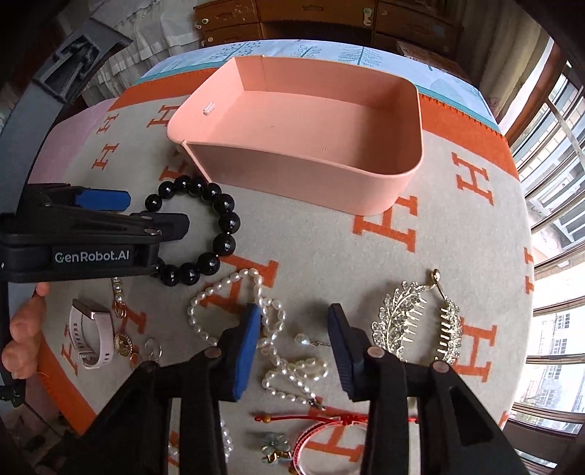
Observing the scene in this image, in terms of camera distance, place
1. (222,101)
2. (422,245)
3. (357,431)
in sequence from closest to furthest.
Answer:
(357,431) < (422,245) < (222,101)

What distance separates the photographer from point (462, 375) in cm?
10.4

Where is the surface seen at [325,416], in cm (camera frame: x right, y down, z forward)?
(2.0, 10.0, 10.7)

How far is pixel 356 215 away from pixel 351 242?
0.77 inches

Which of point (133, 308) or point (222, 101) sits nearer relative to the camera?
point (133, 308)

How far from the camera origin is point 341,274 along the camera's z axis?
0.438ft

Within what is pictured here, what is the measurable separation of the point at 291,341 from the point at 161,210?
143mm

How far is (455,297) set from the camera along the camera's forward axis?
0.398 ft

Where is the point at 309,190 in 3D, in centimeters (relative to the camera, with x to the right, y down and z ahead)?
(1.0, -3.8, 13.5)

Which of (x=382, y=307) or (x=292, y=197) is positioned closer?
(x=382, y=307)

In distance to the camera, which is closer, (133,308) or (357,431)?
(357,431)

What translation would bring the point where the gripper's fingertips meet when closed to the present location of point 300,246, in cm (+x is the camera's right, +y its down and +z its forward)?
(0.3, -4.0, 1.2)

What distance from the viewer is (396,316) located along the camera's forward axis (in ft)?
0.377

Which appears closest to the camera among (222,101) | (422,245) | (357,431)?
(357,431)

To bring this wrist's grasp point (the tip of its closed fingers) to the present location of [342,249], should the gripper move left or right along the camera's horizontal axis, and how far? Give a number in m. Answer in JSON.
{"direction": "right", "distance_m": 0.029}

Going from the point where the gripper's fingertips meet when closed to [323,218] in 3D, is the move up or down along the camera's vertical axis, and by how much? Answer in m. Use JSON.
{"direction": "up", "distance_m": 0.058}

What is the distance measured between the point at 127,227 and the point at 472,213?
227 mm

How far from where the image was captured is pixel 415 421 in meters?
0.098

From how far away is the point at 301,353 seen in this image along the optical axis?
0.121 metres

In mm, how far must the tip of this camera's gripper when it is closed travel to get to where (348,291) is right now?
34

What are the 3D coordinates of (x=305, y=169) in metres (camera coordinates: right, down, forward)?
(0.007, -0.044, 0.115)

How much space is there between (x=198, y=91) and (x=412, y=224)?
0.650 ft

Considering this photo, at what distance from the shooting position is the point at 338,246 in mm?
139

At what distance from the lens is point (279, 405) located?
11.2 centimetres

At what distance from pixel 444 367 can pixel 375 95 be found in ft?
0.696

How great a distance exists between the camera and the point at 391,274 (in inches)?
5.14

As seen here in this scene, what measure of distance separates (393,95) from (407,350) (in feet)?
0.672
